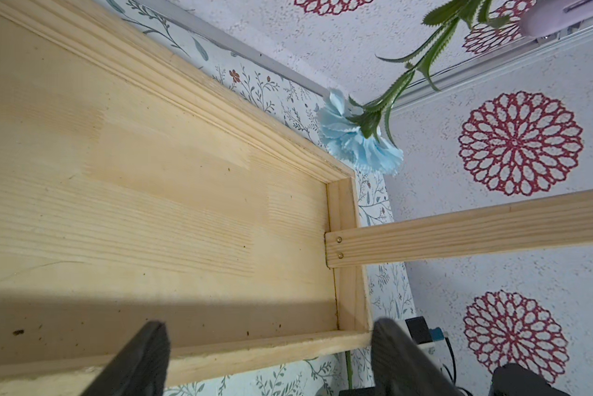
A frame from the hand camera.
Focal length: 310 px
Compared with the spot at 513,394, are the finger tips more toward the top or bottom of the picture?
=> top
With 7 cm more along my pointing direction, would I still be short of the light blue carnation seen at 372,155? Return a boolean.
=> true
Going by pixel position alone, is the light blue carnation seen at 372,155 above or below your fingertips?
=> above
